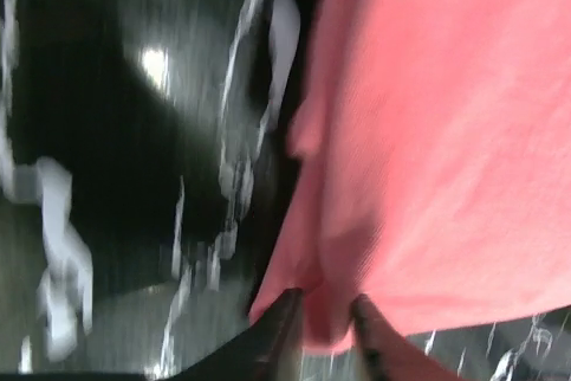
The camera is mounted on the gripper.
end effector advance needed to reach the pink cloth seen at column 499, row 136: 0.045 meters
sideways move to the pink cloth: right by 0.058 meters
